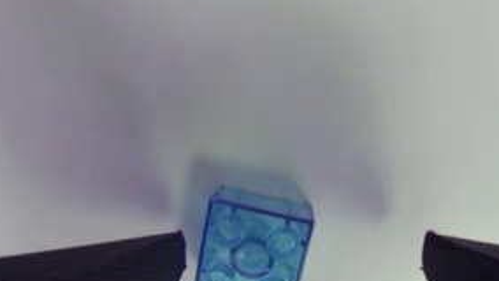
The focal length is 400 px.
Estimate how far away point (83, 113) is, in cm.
12.7
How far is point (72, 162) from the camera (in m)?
0.127
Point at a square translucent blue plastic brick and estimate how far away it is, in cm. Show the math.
Location: (257, 223)
Edges: (203, 238), (304, 259)
Size in the image = √((304 - 203)² + (259 - 238)²) = 103 px
True size ≈ 3.0 cm
Distance = focal length · true size / size in the image = 400 · 3.0 / 103 = 11.7 cm
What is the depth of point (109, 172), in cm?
12.8
